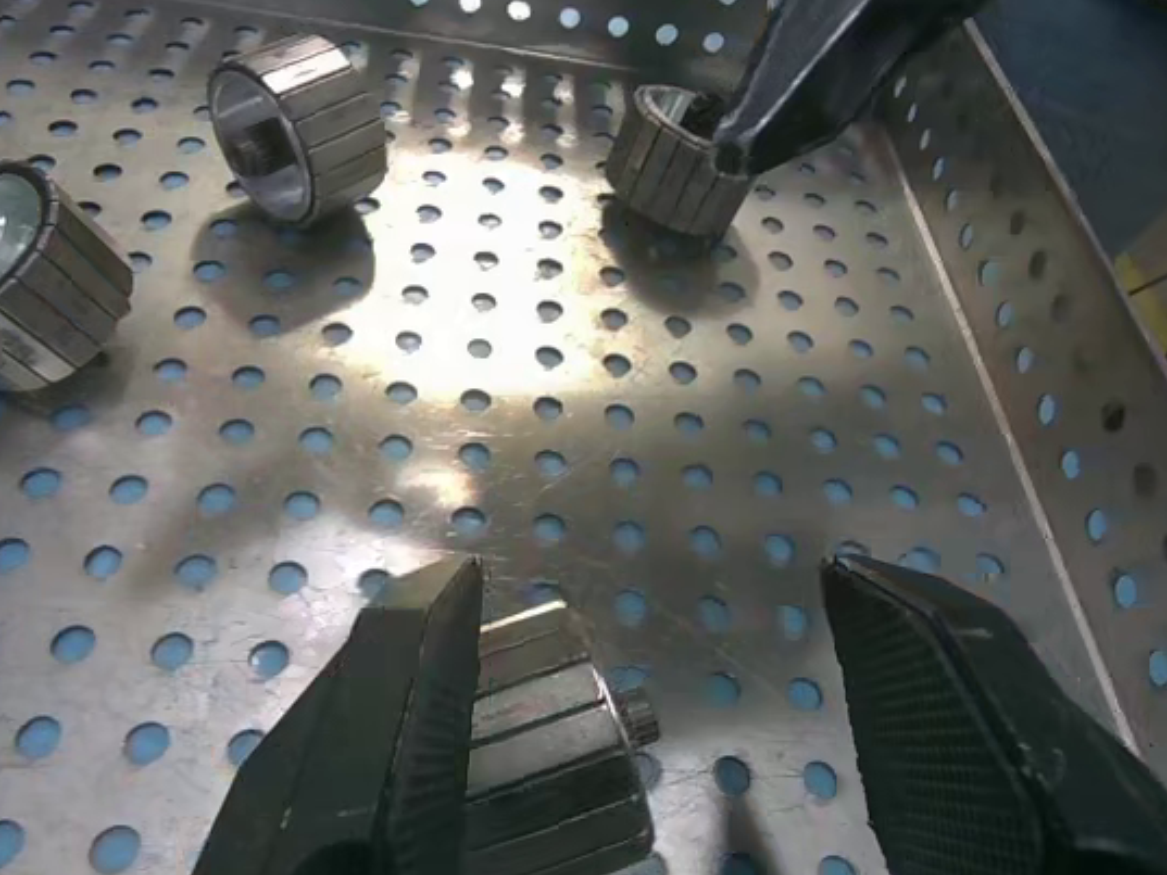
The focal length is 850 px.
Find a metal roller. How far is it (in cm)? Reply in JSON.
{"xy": [294, 113], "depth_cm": 16.9}
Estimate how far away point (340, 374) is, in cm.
16.9
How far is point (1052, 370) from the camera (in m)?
0.181
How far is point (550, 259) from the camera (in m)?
0.198
